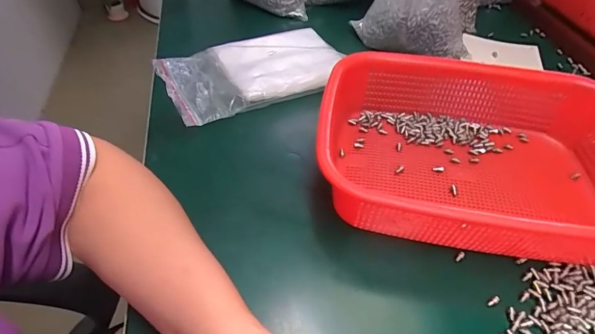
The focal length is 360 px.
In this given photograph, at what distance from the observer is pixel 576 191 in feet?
1.177

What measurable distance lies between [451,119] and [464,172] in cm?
8.0

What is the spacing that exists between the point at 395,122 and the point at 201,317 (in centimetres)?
29.6

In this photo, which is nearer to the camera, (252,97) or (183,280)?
(183,280)

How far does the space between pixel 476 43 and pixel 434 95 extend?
0.694 ft

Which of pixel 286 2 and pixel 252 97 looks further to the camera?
pixel 286 2

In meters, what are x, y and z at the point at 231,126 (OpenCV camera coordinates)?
(-0.076, -0.047, 0.416)

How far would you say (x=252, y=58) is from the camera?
484 millimetres

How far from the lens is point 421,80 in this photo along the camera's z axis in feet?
1.305

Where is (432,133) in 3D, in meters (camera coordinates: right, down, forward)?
(0.147, -0.036, 0.396)

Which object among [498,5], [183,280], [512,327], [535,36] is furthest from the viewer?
[498,5]

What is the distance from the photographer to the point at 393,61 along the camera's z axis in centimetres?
38.7

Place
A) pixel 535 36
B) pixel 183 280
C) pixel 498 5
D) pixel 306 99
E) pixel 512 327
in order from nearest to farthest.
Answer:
pixel 183 280 → pixel 512 327 → pixel 306 99 → pixel 535 36 → pixel 498 5

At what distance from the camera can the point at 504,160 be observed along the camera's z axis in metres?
0.375

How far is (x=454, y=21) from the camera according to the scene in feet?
1.559

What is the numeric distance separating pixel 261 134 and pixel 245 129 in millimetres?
19

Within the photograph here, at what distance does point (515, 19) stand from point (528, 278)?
0.500 metres

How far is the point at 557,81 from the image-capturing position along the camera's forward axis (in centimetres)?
36.5

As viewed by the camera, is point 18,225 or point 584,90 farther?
point 584,90

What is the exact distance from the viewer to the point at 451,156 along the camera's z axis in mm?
377

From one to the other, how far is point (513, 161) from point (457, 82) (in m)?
0.101

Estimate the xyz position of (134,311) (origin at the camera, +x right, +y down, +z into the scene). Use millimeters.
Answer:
(-116, 103, 257)

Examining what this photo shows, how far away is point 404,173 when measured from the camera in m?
0.359
